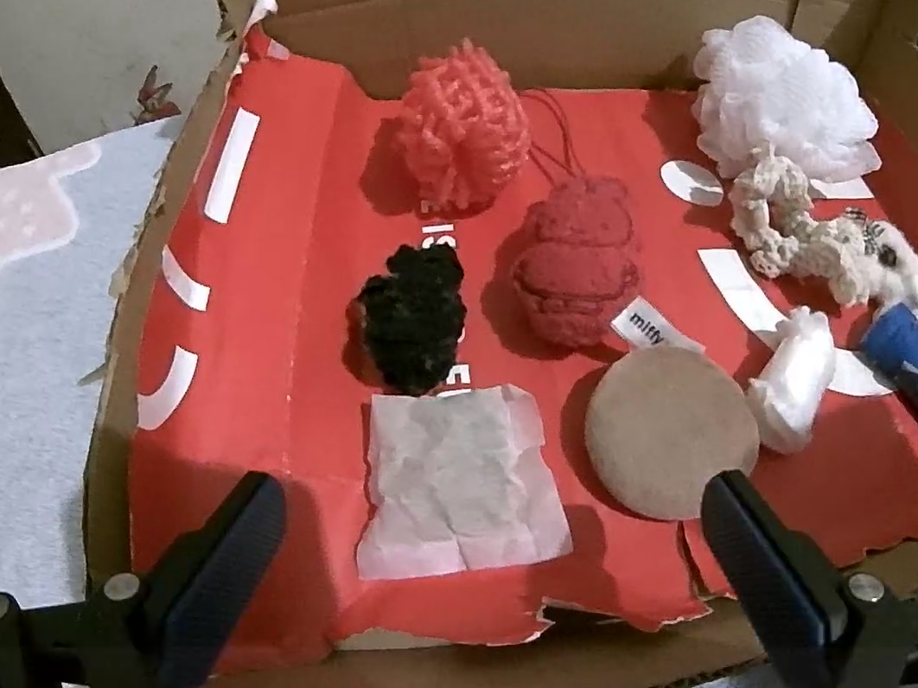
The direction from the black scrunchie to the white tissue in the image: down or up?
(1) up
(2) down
2
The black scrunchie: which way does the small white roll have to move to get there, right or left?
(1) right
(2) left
2
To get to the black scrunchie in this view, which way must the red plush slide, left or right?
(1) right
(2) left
2
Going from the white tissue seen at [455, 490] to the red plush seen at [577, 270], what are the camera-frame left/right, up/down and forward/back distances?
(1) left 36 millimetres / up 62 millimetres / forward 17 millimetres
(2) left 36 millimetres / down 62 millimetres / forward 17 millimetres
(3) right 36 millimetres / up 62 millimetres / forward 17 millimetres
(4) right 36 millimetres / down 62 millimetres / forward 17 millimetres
3
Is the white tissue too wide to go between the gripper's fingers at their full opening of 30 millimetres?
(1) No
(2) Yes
2
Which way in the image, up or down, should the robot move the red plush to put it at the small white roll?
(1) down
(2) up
1
